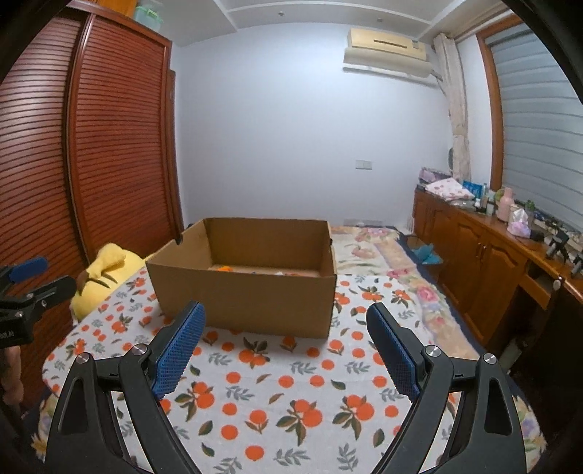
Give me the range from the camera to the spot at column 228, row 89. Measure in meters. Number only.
1.81
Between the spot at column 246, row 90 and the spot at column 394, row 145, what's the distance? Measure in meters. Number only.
1.53
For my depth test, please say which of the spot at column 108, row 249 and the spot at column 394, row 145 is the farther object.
spot at column 394, row 145
